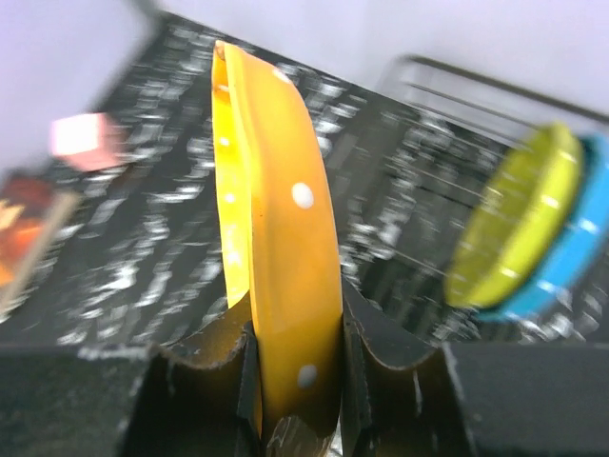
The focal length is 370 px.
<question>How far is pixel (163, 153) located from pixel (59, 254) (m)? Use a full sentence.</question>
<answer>Pixel (163, 153) and pixel (59, 254) are 0.211 m apart.</answer>
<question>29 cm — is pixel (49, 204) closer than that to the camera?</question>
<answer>no</answer>
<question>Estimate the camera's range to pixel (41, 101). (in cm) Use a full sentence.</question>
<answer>Pixel (41, 101) has a depth from the camera of 57.7 cm.</answer>
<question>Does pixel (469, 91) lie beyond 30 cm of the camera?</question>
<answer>yes</answer>
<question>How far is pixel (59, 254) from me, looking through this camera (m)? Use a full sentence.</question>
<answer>In camera coordinates, pixel (59, 254) has a depth of 0.541 m.</answer>
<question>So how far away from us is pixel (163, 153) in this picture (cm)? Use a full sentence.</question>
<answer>In this image, the depth of pixel (163, 153) is roughly 56.4 cm.</answer>
